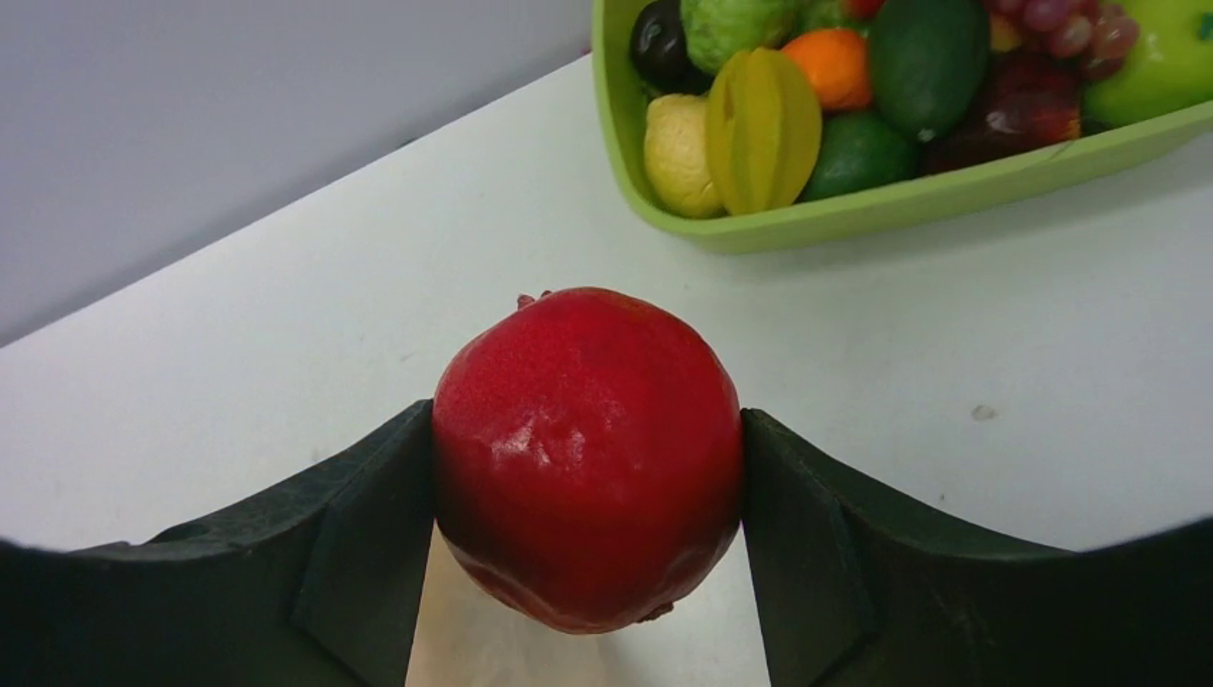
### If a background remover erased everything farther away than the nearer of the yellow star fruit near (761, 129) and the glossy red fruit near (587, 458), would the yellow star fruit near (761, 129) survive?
No.

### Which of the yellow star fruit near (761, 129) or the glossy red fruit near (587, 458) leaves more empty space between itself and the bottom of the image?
The yellow star fruit.

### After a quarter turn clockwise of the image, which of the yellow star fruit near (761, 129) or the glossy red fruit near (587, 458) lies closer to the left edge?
The glossy red fruit.

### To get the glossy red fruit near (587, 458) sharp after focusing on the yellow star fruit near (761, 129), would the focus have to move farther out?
No.

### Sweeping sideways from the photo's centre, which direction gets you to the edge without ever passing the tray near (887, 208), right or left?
Left.

